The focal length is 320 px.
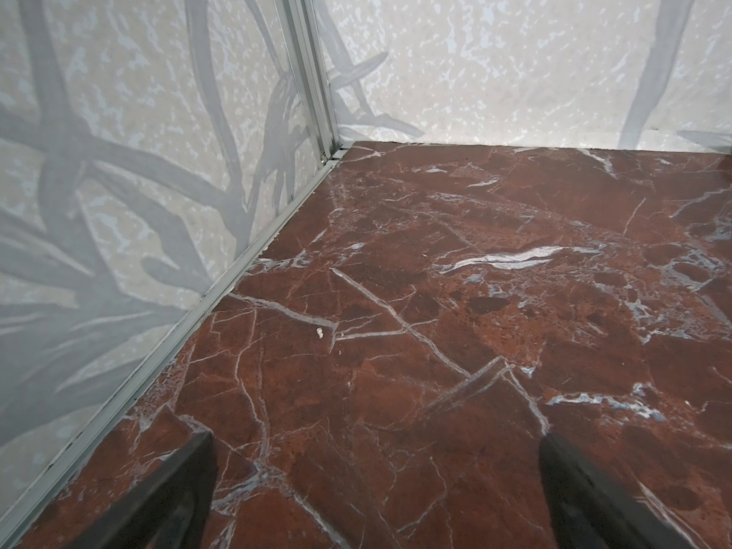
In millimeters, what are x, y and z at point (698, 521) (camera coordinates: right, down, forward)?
(143, 99, 130)

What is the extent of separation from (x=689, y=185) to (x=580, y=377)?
0.769 ft

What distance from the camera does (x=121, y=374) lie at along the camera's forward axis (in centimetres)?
29.2

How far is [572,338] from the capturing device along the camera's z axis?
0.20m

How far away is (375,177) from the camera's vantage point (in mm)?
373

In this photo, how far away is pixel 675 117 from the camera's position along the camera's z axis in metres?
0.32

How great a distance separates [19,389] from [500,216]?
0.39 meters

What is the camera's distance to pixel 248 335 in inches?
9.57

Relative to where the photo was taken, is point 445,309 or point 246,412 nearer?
point 246,412

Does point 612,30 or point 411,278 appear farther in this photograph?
point 612,30

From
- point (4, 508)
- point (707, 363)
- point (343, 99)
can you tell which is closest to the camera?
point (707, 363)

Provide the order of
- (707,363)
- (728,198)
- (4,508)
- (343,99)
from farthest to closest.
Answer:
1. (343,99)
2. (728,198)
3. (4,508)
4. (707,363)

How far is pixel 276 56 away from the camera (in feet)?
1.30

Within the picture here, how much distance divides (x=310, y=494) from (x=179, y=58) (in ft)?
1.14

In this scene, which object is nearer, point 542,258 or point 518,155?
point 542,258

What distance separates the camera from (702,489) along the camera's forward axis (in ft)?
0.45

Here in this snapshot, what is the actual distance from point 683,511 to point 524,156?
1.029ft

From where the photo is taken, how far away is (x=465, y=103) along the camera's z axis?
39.8cm

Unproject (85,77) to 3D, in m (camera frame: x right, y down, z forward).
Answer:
(-0.202, -0.133, 0.239)

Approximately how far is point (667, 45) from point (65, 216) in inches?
21.40

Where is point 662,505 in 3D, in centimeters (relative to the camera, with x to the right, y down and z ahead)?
(13.3, 9.6, 13.6)

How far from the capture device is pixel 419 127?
1.453 feet

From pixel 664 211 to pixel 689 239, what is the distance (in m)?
0.04
